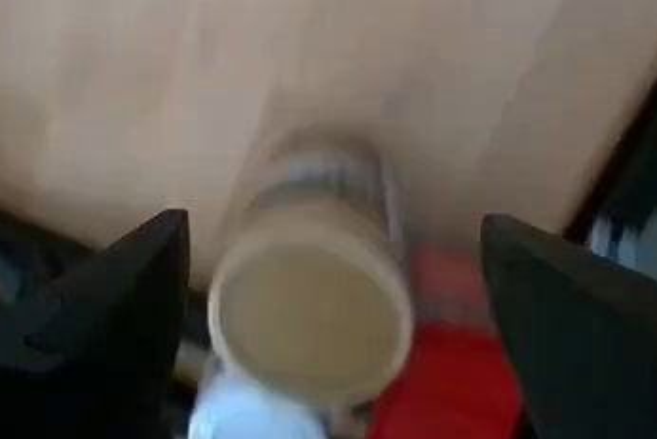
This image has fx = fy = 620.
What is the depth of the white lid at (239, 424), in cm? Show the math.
Actual size ~ 4.3 cm
Endpoints: (190, 424), (321, 424)
Apparent size = 321 - 190 = 131 px
Distance = focal length * actual size / apparent size = 620 * 4.3 / 131 = 20.4 cm
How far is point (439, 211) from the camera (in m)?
0.28
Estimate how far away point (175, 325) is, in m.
0.10
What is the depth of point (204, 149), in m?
0.29
